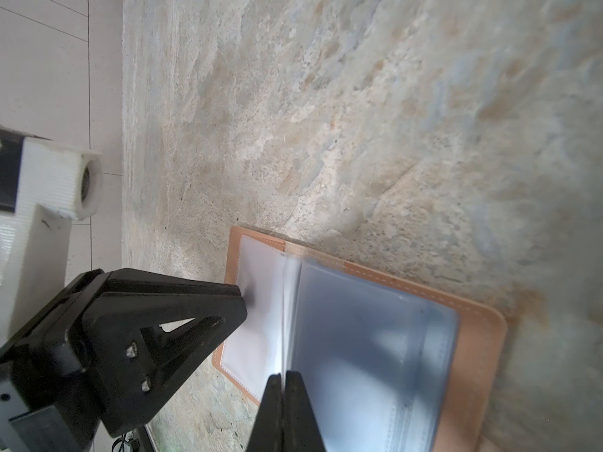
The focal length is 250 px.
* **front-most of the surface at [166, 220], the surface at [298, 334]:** surface at [298, 334]
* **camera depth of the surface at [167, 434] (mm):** 298
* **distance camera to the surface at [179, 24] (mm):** 269
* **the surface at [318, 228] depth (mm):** 136
